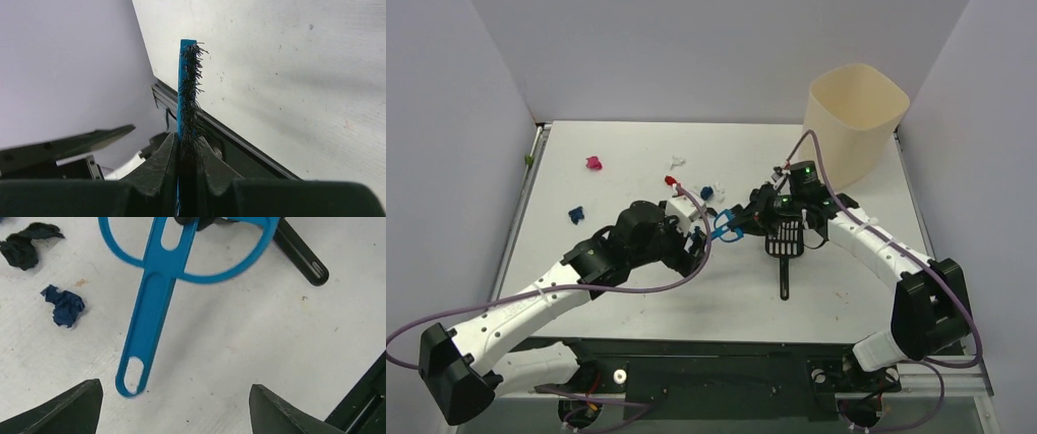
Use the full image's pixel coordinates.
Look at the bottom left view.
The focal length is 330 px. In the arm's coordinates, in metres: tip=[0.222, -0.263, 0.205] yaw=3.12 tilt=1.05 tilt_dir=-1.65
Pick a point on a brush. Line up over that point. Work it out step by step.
Brush: at (161, 265)
Spot straight below the gripper: (162, 399)
Error right in the picture ≈ -0.007 m
Error up in the picture ≈ 0.070 m
Picture right, in the arm's axes = (cos(yaw), sin(yaw)) = (cos(3.12), sin(3.12)) = (-1.000, 0.022)
Picture up, in the arm's axes = (-sin(yaw), cos(yaw)) = (-0.022, -1.000)
Move = error right × picture right + error up × picture up = -0.007 × (-1.000, 0.022) + 0.070 × (-0.022, -1.000) = (0.005, -0.070) m
New position = tip + move = (0.222, -0.263) + (0.005, -0.070) = (0.227, -0.333) m
Length of the move = √(0.005² + (-0.070)²) = 0.070 m
Lined up already (within 0.02 m)? 0.070 ≥ 0.02, so no
